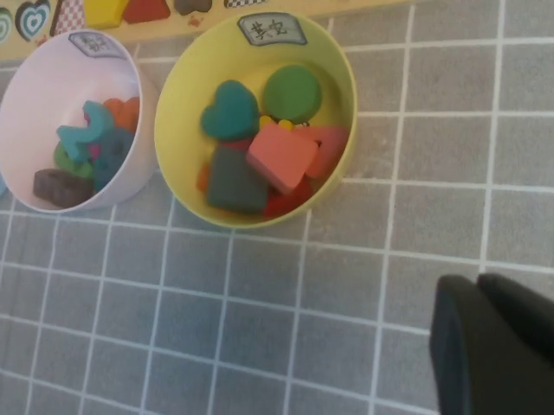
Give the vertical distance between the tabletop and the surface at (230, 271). 0.0 cm
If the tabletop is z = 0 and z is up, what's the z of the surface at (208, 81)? 2.4 cm
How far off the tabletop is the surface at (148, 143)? 3.0 cm
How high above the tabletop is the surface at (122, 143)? 2.6 cm
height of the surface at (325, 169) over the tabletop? 1.6 cm
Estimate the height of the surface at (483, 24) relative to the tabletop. 0.0 cm
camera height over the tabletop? 28.7 cm
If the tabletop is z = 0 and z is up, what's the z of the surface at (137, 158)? 3.6 cm
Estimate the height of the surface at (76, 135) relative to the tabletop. 2.9 cm
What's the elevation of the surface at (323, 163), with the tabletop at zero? 1.7 cm
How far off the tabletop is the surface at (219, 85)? 2.7 cm
